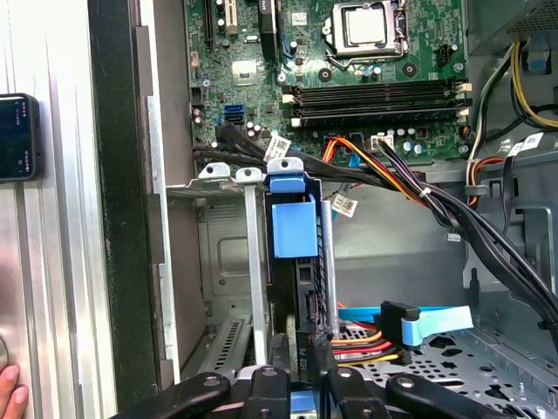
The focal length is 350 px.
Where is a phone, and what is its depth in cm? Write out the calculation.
Pixel: (20, 121)
Endpoints: (20, 93), (20, 180)
Size in pixels = 180 - 93 = 87 px
True size: about 7.9 cm
Depth = focal length * true size / size in pixels = 350 * 7.9 / 87 = 31.8 cm
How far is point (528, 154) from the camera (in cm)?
23.5
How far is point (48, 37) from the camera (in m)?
0.323
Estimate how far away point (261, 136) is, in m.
0.306
